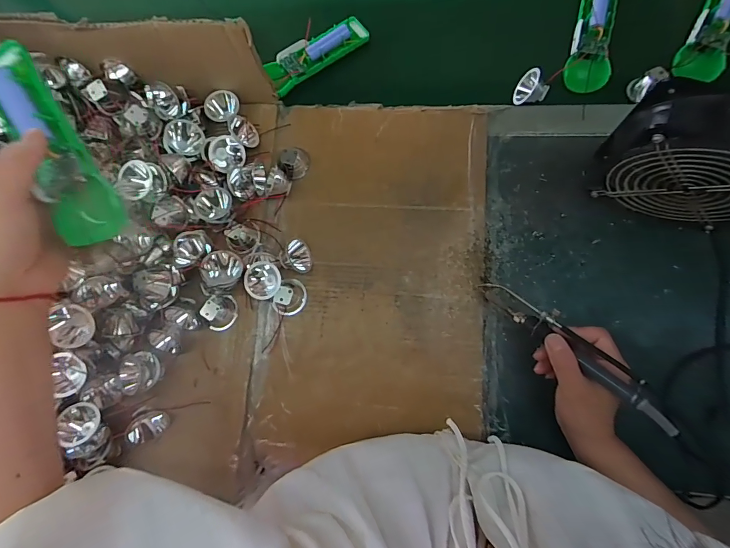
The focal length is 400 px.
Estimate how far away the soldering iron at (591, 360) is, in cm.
36.1
